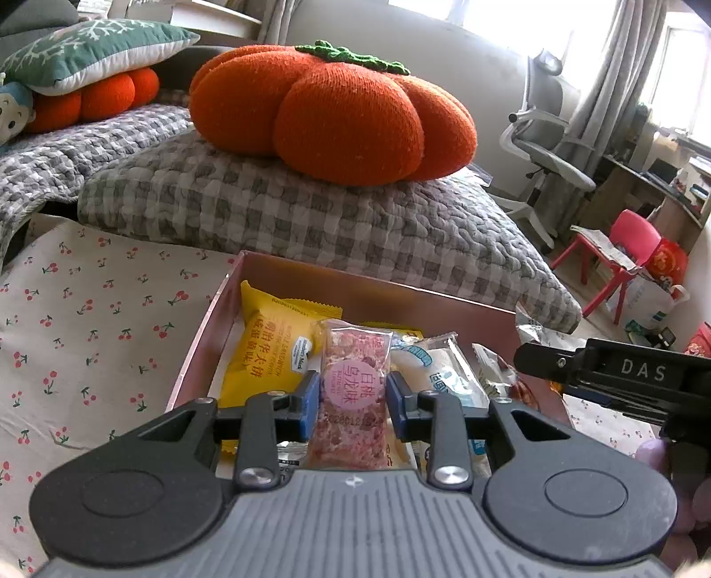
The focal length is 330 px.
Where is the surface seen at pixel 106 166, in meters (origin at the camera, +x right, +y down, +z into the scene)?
(-0.282, -0.155, 0.278)

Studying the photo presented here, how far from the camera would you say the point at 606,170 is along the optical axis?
5.161 feet

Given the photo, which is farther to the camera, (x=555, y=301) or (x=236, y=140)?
(x=555, y=301)

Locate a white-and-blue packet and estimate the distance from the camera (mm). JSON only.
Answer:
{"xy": [444, 373], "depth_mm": 180}

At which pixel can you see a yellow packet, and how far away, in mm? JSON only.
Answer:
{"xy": [266, 351], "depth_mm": 175}

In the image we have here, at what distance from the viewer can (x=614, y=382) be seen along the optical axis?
10.0 centimetres

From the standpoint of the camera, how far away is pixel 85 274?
9.07 inches

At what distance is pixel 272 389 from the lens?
0.163 meters

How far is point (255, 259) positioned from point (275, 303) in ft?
0.191

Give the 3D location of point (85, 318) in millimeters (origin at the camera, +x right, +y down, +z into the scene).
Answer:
(-214, 13, 202)

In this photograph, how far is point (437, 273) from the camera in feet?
1.100

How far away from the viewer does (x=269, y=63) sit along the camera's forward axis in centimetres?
25.8

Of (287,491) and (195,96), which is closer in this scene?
(287,491)

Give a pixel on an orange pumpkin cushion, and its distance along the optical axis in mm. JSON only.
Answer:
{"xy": [333, 110], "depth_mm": 251}

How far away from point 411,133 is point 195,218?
220mm

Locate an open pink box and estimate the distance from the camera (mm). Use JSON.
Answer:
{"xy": [356, 277], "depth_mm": 255}

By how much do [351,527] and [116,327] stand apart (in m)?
0.243

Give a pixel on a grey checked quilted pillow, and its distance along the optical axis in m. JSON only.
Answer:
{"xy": [311, 214], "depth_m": 0.309}

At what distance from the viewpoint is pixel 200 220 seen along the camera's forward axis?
0.952ft

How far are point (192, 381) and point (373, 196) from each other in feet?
0.840

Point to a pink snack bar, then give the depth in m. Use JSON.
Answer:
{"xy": [353, 369], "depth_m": 0.139}

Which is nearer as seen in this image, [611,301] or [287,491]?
[287,491]

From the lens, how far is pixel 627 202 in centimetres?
155.8
